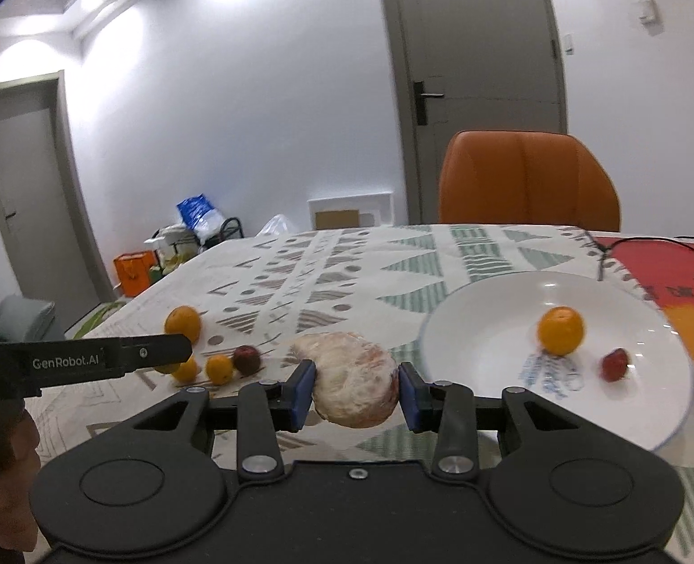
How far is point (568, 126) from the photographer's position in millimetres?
1309

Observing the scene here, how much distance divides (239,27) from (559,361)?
6.909 ft

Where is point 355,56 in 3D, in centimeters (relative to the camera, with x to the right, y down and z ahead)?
(3.3, -114.9, 142.7)

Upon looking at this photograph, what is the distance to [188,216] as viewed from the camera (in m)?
1.80

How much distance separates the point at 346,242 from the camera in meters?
0.52

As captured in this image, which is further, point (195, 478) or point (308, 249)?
point (308, 249)

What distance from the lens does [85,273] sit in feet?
7.02

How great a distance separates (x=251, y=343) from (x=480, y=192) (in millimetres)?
609

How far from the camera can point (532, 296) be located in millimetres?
264

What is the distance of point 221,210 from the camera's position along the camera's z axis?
78.22 inches

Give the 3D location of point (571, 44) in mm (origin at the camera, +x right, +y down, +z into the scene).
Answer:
(1041, -1133, 999)

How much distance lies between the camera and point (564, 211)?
686 mm

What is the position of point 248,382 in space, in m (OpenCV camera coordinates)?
(-0.082, 0.082, 0.260)

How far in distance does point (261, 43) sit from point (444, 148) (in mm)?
1169

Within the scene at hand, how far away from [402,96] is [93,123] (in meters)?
2.38

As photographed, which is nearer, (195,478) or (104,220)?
(195,478)

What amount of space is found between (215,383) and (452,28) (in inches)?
70.20

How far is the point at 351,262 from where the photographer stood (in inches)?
17.35

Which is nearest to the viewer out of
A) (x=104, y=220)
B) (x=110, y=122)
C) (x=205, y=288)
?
(x=205, y=288)

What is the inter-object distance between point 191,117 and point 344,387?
2167 mm

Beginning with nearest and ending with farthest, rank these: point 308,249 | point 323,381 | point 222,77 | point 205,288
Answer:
1. point 323,381
2. point 205,288
3. point 308,249
4. point 222,77

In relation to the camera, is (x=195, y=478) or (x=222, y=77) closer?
(x=195, y=478)

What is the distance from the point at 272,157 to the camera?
1771mm
